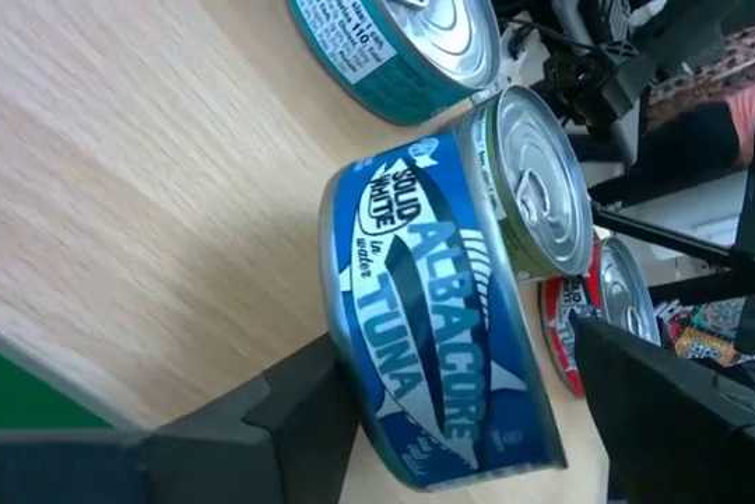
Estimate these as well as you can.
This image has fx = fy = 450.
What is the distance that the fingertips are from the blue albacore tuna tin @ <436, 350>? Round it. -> approximately 4 cm
